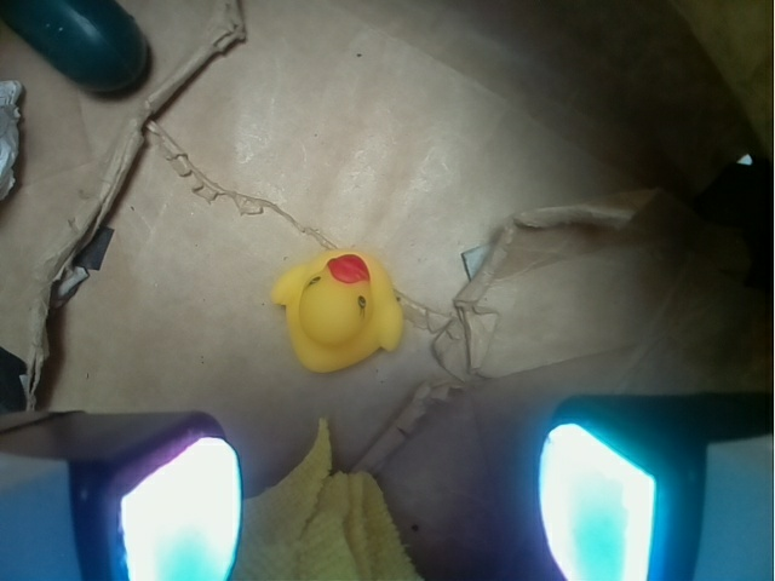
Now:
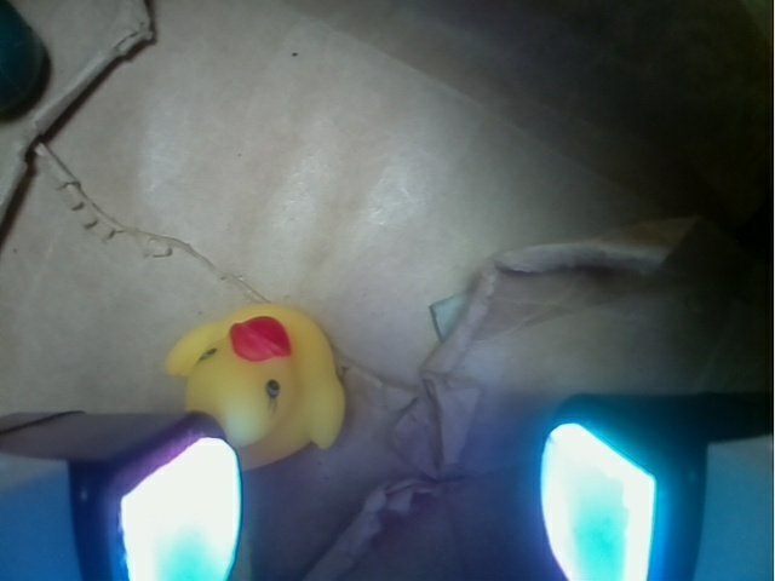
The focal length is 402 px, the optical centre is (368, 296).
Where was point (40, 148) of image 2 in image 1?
[152, 125]
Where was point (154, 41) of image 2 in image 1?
[245, 40]
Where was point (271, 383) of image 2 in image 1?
[361, 298]
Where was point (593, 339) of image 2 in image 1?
[582, 279]
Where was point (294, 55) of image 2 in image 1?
[359, 55]
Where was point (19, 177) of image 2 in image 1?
[137, 148]
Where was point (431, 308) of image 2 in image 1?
[462, 255]
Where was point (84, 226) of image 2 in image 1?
[192, 190]
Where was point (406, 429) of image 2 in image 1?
[443, 343]
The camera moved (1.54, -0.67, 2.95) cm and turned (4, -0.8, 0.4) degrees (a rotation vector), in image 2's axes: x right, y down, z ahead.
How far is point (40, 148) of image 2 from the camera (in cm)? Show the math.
Match in image 1: (152, 125)
Lens distortion: too large to triangulate
Estimated depth ≈ 8.8 cm
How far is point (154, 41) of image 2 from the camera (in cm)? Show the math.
Match in image 1: (245, 40)
Lens distortion: too large to triangulate
Estimated depth ≈ 9.0 cm
